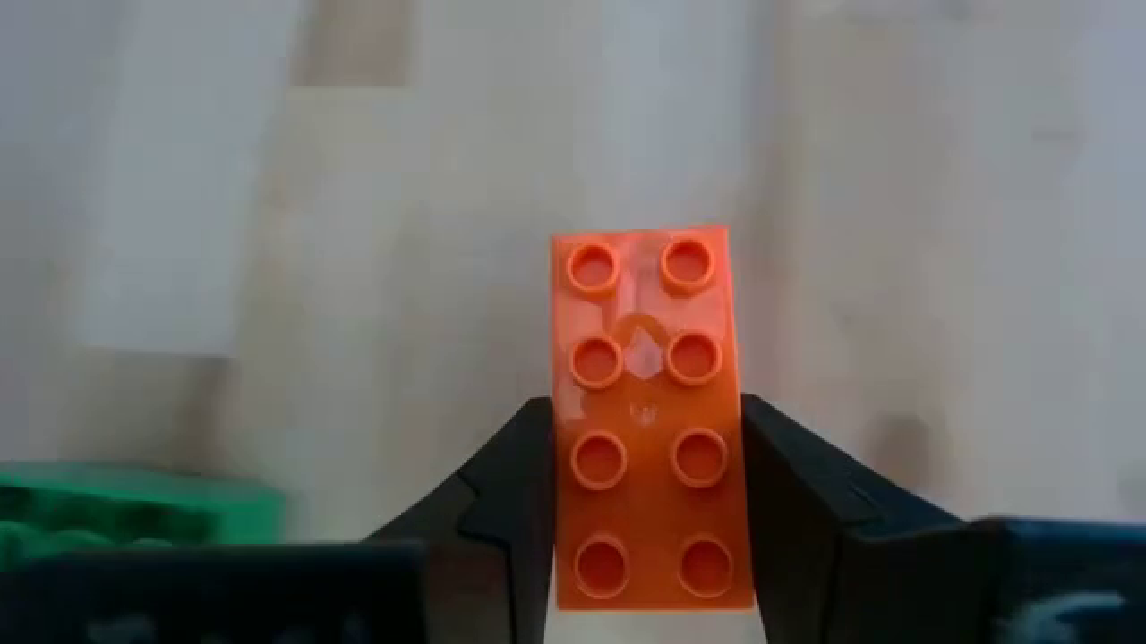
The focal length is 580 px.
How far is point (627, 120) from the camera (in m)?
0.139
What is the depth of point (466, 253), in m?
0.139
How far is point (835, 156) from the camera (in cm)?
13.4
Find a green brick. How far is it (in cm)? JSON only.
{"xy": [77, 507], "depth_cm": 11.4}
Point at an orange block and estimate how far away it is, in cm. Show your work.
Pixel: (654, 551)
Opposite edges: (640, 232), (655, 609)
Size in pixels = sqrt((655 - 640)^2 + (609 - 232)^2) = 377 px
Real size: about 6.2 cm
Distance = focal length * real size / size in pixels = 580 * 6.2 / 377 = 9.5 cm
